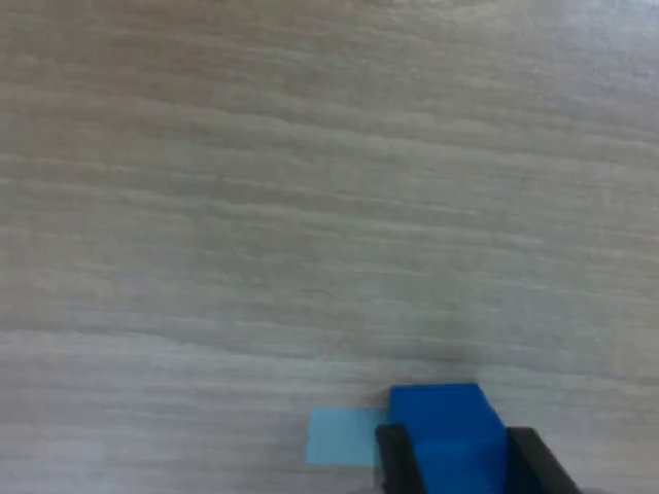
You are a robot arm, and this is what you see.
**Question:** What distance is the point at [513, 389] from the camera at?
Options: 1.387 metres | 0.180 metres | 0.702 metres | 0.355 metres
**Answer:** 0.180 metres

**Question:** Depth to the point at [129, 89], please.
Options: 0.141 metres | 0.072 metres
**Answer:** 0.141 metres

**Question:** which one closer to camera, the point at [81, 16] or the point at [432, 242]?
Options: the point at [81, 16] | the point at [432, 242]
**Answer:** the point at [81, 16]

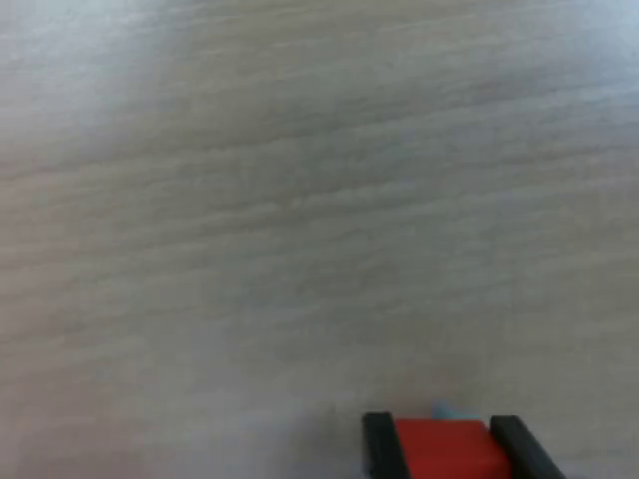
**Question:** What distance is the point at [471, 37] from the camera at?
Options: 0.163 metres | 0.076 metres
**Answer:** 0.163 metres

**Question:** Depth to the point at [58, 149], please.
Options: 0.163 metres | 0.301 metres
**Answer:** 0.163 metres

